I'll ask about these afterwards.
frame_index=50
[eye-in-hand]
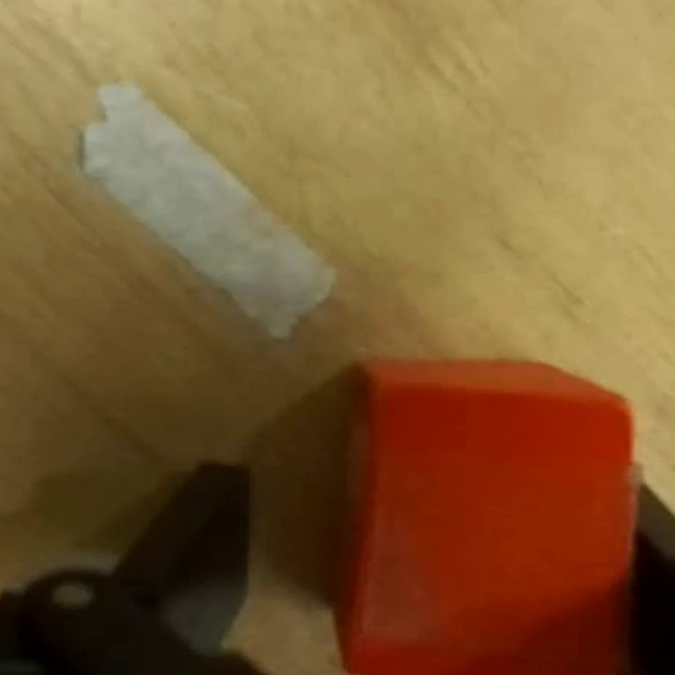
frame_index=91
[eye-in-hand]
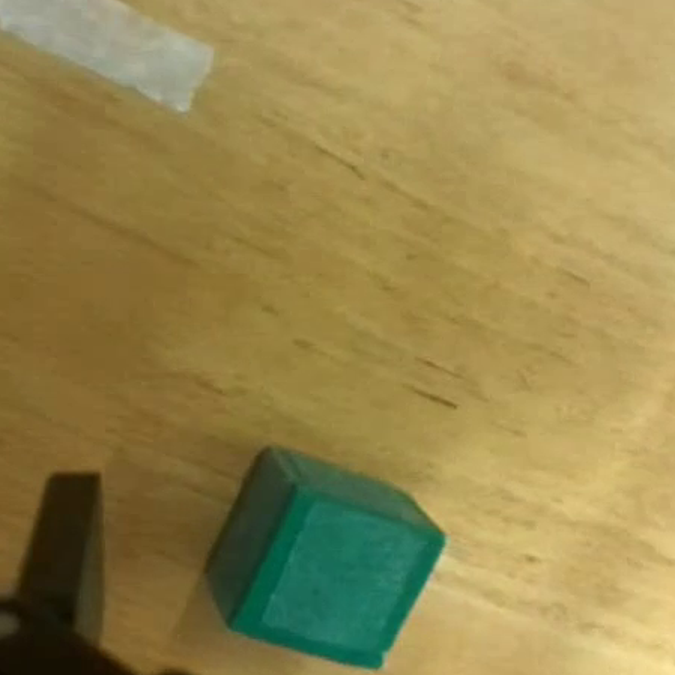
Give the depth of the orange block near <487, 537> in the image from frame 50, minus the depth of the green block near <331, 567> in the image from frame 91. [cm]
-8.0 cm
